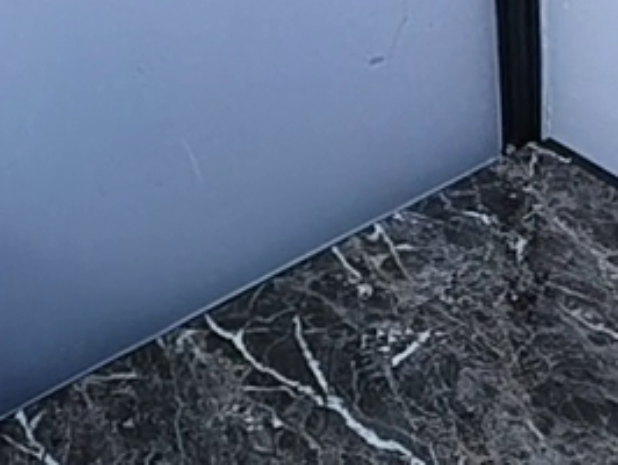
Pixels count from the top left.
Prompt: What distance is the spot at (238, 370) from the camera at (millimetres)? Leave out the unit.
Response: 557

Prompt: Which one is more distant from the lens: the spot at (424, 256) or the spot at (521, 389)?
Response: spot at (424, 256)

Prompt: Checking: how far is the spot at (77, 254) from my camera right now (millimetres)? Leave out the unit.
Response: 592

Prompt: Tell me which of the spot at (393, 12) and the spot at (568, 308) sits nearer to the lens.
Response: spot at (568, 308)

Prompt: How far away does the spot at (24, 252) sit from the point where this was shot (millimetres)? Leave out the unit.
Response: 566

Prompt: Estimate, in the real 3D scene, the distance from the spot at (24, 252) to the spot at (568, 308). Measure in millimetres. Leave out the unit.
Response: 401

